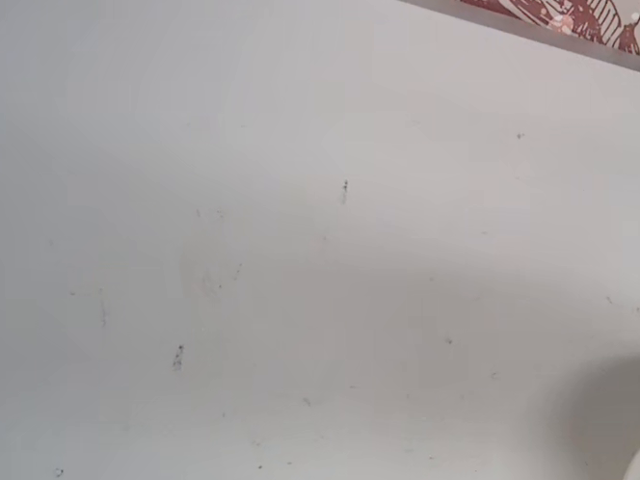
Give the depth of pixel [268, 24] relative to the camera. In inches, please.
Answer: 17.5 in.
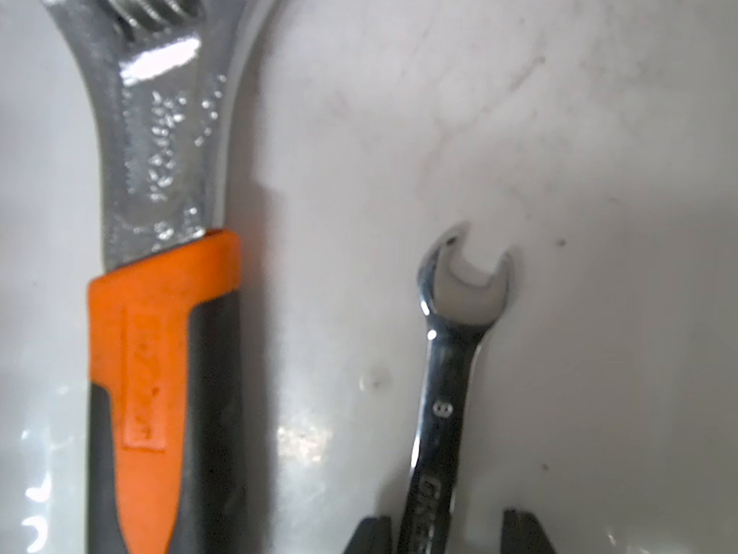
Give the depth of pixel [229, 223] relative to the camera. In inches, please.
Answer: 3.4 in.
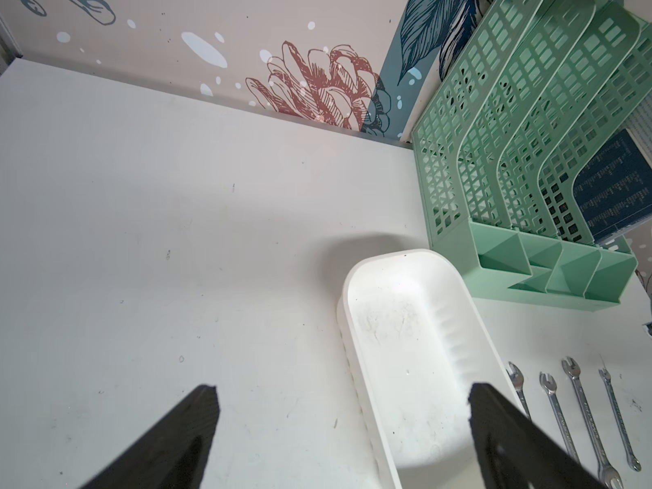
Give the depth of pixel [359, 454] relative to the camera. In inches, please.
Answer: 11.3 in.
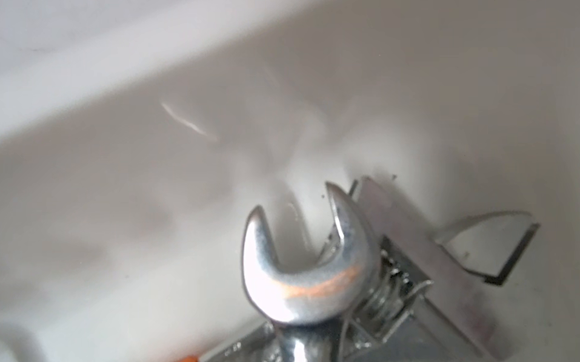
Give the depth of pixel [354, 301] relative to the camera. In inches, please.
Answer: 3.3 in.
